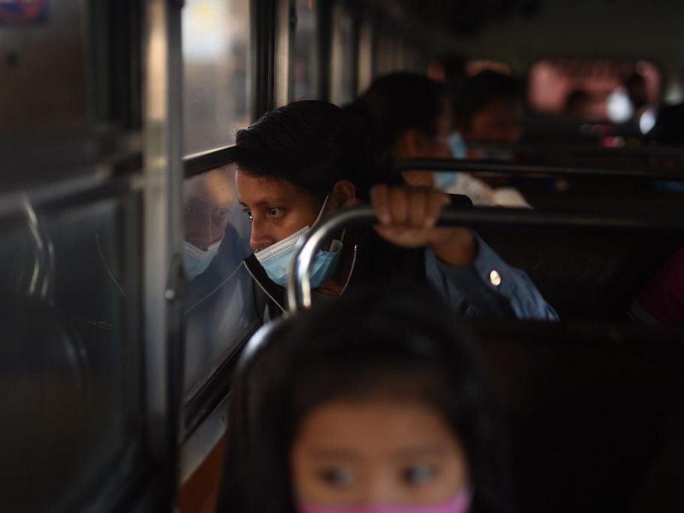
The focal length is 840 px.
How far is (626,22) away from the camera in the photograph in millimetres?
10276

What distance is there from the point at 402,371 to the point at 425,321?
5cm

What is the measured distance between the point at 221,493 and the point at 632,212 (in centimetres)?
68

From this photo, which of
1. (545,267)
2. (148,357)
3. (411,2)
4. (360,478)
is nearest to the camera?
(360,478)

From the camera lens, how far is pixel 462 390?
799 mm

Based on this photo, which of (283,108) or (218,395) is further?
(218,395)

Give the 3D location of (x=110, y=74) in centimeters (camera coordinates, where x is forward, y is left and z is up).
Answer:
(146, 41, 32)

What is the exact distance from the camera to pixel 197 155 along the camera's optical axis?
5.92 feet

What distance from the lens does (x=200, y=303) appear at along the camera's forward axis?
84.9 inches

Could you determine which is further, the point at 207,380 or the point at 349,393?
the point at 207,380

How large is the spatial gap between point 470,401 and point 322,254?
81cm

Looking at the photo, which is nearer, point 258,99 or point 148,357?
point 148,357

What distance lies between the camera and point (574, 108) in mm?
8918

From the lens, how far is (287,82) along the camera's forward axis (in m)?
2.83

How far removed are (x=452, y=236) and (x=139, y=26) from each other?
0.69 m

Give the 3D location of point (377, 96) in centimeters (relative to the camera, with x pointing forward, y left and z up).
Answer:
(287, -12, 55)

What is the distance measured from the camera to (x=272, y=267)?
5.47 ft

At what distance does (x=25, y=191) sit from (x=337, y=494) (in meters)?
0.63

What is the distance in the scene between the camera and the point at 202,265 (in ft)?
6.76

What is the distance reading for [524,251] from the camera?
80.8 inches

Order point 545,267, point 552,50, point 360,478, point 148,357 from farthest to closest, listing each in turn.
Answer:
point 552,50 > point 545,267 > point 148,357 > point 360,478

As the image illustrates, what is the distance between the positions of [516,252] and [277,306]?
1.99 feet

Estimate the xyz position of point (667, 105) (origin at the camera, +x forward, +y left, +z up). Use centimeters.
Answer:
(388, -150, 70)
